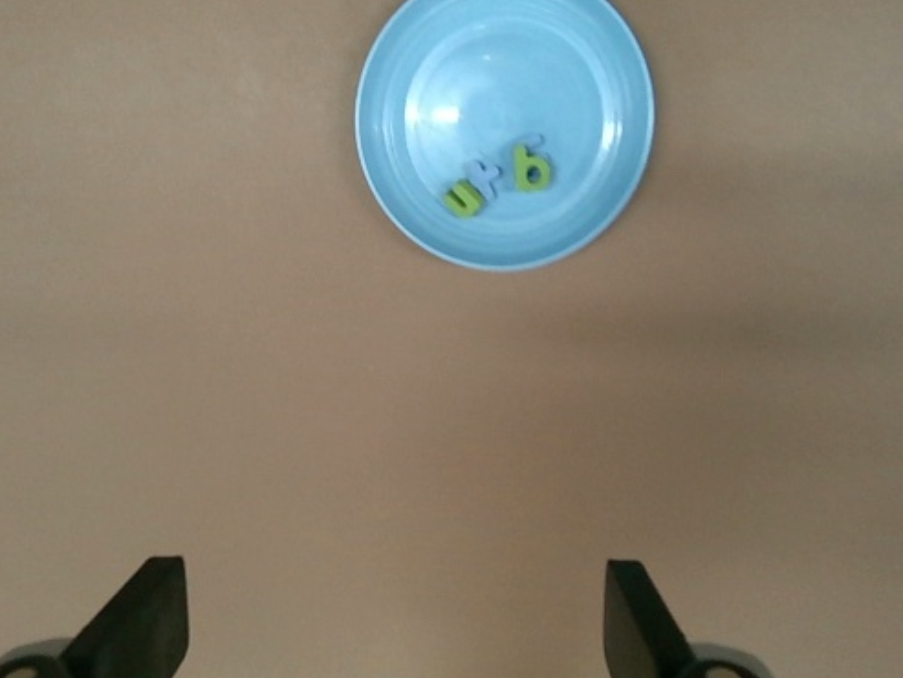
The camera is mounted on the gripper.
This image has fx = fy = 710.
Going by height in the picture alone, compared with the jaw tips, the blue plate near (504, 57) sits higher.
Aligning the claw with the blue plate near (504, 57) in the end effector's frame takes 5 cm to the right and 22 cm up.
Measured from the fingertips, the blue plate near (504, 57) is 41 cm away.
